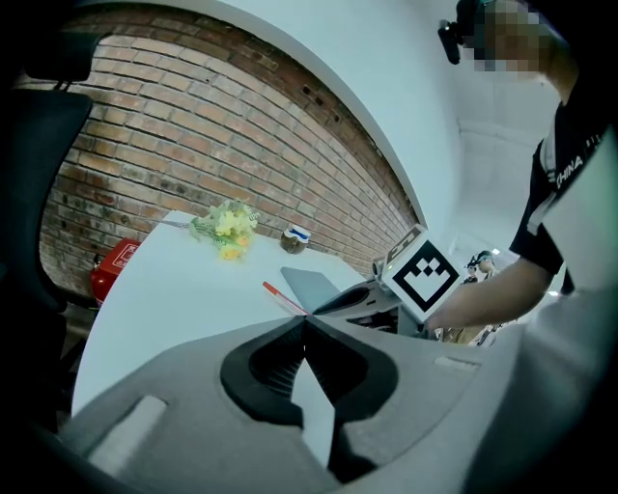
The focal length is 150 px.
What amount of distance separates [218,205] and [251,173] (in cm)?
18.0

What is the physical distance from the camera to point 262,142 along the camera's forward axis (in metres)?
0.49

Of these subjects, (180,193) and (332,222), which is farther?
(332,222)

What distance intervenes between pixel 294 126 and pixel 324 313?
67.1cm

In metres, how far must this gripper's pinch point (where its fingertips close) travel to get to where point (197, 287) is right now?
0.18

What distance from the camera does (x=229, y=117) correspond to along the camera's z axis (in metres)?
0.39

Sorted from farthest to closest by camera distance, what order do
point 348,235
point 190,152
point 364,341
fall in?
point 348,235 → point 190,152 → point 364,341

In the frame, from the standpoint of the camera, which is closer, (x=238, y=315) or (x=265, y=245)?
(x=238, y=315)

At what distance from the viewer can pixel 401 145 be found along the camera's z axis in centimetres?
66.1

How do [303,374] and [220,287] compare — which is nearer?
[303,374]

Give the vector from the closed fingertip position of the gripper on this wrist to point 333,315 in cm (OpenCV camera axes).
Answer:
(2.7, 4.0, 6.4)

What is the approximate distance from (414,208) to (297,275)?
57.93 inches

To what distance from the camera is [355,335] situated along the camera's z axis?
0.246ft

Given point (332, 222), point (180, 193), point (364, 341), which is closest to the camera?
point (364, 341)

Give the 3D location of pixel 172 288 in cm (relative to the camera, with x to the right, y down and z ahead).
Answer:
(-18.2, 6.2, 15.3)

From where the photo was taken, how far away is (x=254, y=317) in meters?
0.20

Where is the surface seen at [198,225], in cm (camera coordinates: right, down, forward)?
(-23.2, -3.9, 27.3)

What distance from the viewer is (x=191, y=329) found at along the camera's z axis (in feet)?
0.42

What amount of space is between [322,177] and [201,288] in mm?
679

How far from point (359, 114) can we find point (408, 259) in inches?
29.73

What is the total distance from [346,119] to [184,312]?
91.1cm

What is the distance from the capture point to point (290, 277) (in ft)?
1.12

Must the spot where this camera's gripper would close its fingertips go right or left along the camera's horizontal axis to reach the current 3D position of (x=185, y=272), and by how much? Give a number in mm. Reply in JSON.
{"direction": "left", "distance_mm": 200}

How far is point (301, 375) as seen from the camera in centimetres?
14.3

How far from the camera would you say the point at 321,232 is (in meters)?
0.84

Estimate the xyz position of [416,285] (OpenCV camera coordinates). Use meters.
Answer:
(0.101, 0.038, 0.112)

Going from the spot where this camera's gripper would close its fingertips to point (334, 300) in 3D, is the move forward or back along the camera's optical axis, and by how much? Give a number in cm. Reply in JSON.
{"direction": "forward", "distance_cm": 10.6}
